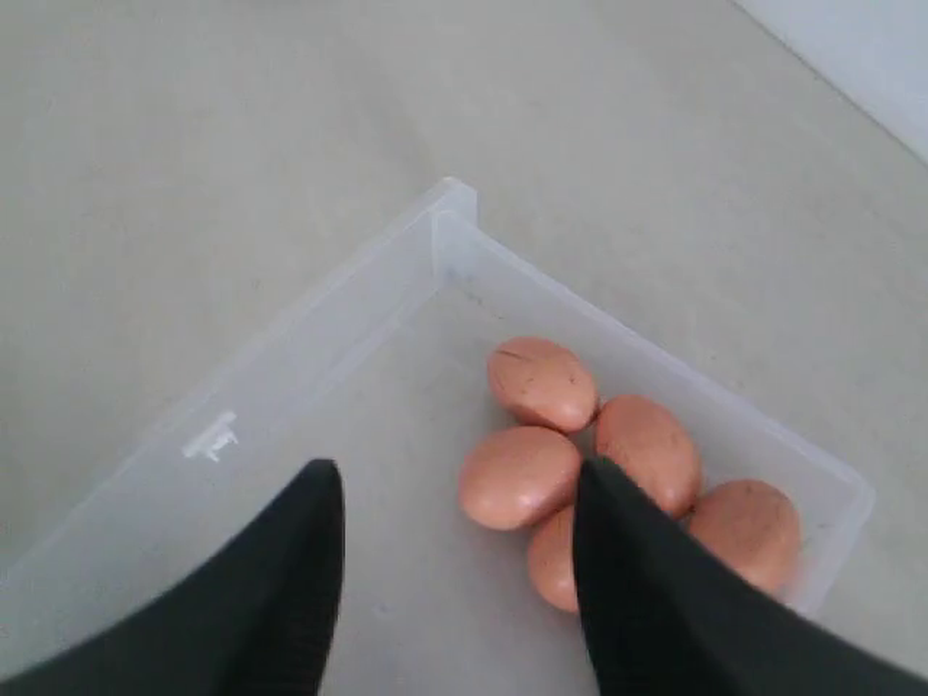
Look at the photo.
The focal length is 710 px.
Measured across, the brown egg at pixel (540, 380) comes to 55mm.
The brown egg at pixel (540, 380) has a depth from the camera of 337mm.
